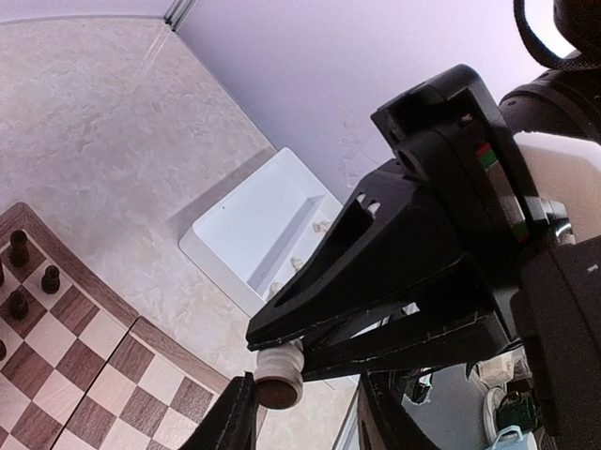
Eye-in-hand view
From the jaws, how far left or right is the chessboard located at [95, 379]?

0.149 m to the left

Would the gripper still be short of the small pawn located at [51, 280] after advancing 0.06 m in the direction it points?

yes

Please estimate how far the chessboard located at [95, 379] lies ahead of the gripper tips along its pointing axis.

around 0.059 m

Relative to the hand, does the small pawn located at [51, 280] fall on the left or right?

left

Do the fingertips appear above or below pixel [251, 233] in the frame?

below

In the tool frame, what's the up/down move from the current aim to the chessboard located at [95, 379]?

0.095 m down

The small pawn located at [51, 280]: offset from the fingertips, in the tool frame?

0.175 m to the left, then 0.028 m down, then 0.086 m forward

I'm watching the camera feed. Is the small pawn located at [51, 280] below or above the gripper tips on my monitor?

above

